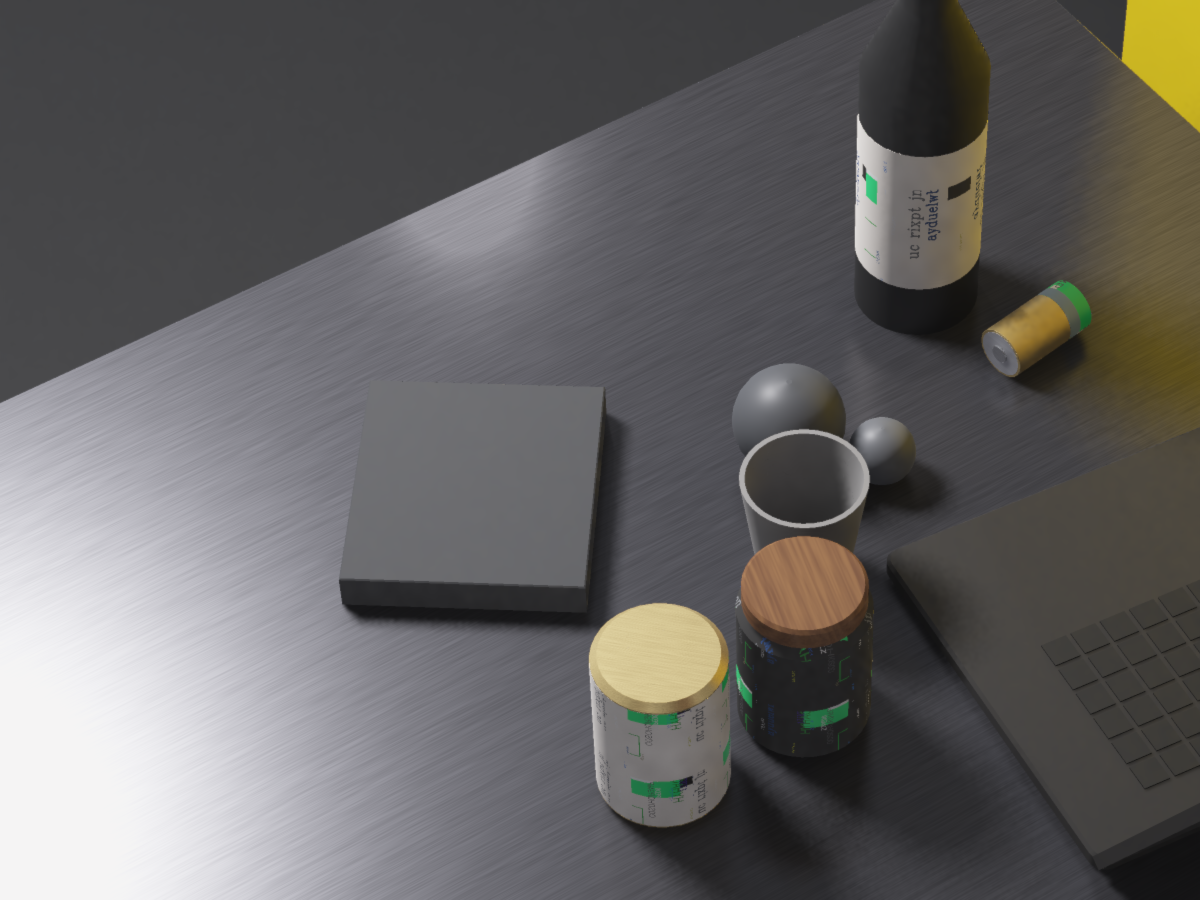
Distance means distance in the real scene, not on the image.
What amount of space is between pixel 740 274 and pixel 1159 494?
31.0cm

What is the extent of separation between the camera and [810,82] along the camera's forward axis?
7.752 ft

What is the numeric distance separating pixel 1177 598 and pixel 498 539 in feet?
1.27

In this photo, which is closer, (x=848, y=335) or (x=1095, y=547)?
(x=1095, y=547)

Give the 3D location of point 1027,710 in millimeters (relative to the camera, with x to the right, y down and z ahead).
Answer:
(236, 144, 2004)

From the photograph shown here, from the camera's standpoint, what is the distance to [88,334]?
3.54 metres

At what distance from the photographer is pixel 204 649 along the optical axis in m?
2.07

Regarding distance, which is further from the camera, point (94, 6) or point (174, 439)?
point (94, 6)

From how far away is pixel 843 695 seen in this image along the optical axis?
77.31 inches

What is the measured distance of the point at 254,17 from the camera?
12.580ft

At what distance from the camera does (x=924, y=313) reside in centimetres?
219.7

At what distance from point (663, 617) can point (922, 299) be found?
352 mm

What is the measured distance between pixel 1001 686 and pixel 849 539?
11.8 cm

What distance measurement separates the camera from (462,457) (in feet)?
6.98

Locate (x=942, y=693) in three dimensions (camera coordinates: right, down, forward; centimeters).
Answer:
(19.2, 13.6, 202.9)

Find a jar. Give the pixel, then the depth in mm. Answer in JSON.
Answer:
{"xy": [804, 647], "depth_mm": 1928}

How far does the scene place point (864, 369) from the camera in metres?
2.19

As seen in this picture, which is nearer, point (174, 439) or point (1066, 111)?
point (174, 439)

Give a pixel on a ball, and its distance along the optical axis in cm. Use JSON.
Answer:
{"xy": [885, 449], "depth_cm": 210.3}
